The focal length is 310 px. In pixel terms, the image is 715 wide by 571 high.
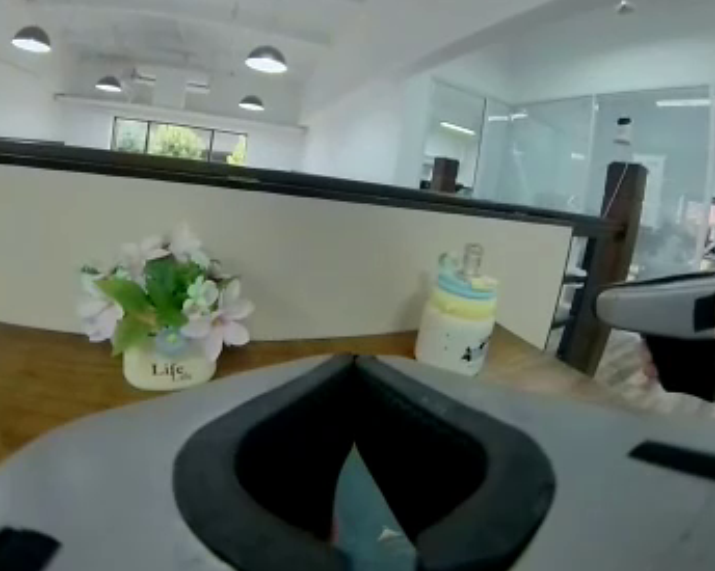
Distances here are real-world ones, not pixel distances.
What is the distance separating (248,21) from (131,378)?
17.062 feet

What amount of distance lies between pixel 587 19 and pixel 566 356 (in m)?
3.63

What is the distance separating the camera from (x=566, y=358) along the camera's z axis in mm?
1195

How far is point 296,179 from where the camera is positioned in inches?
19.41

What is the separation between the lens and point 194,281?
1.073 ft

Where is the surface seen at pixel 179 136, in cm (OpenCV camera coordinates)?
(-310.3, -245.0, 448.3)

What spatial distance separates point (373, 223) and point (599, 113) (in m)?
3.78

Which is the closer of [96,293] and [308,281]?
[96,293]

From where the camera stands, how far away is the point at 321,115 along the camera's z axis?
4623mm

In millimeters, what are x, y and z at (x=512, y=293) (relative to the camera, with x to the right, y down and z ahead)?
(390, 33, 763)

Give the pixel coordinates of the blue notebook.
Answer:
(373, 551)

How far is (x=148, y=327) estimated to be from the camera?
295 mm

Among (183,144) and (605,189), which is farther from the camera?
(183,144)

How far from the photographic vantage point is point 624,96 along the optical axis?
2.29 m

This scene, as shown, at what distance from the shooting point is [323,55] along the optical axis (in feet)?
13.79

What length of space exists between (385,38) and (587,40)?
7.814ft

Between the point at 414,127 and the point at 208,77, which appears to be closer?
the point at 414,127

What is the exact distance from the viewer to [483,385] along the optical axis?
8.6cm
